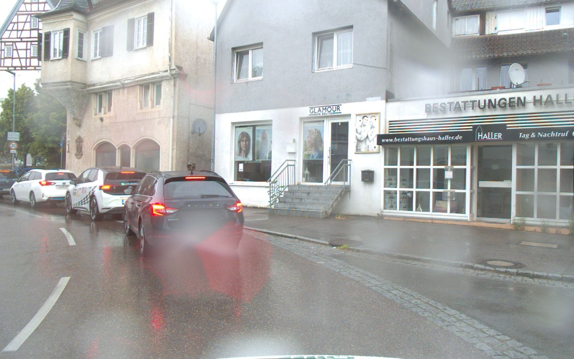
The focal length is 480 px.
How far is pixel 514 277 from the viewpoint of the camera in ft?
24.9

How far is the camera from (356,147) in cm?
1635

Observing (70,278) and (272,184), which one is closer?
(70,278)

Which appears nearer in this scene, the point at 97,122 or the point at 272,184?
the point at 272,184

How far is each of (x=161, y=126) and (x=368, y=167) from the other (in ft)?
35.6

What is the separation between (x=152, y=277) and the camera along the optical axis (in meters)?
7.74

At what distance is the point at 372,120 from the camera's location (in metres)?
16.0

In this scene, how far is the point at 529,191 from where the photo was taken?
512 inches

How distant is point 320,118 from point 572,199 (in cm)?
830

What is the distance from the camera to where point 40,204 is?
1862 cm

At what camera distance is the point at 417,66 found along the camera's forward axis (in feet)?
61.1

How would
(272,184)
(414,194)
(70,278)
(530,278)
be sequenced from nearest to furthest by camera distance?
(70,278), (530,278), (414,194), (272,184)

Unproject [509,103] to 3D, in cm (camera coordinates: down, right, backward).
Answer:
(-196, 617, -1369)

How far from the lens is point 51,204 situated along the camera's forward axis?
18.7 meters

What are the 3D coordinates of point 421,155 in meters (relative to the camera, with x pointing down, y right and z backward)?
(-0.66, 4.15, -15.47)

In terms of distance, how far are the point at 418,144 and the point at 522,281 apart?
788cm

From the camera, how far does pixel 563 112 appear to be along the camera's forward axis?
42.6 ft

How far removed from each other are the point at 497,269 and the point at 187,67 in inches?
691

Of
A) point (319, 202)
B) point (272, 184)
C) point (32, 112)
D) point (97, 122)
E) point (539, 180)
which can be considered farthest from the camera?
point (32, 112)

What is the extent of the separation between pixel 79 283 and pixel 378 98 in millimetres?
11568

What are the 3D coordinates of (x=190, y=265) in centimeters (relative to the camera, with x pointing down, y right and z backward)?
(138, -165, -789)

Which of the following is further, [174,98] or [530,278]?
[174,98]

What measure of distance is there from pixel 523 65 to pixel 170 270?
21.0 metres
